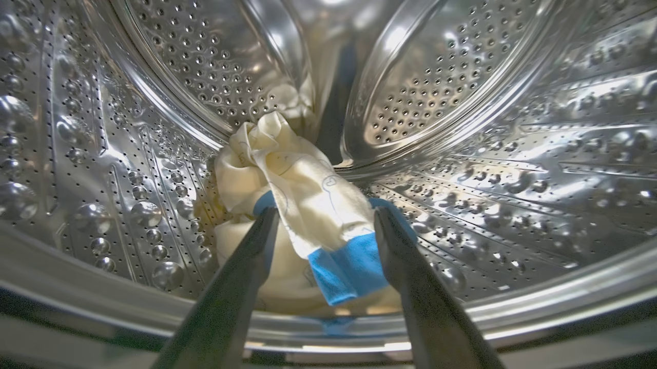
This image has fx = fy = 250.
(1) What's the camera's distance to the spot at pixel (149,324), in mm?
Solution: The spot at pixel (149,324) sits about 127 millimetres away.
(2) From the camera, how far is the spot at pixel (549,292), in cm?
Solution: The camera is 11.2 centimetres from the spot at pixel (549,292).
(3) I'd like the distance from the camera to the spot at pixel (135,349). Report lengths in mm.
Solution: About 117 millimetres from the camera.
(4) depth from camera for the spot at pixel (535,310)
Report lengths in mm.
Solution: Close to 111 millimetres.
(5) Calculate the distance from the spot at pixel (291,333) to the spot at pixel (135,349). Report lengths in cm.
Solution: 7.6 centimetres or so.
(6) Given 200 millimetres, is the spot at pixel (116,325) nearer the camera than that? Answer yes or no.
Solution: yes
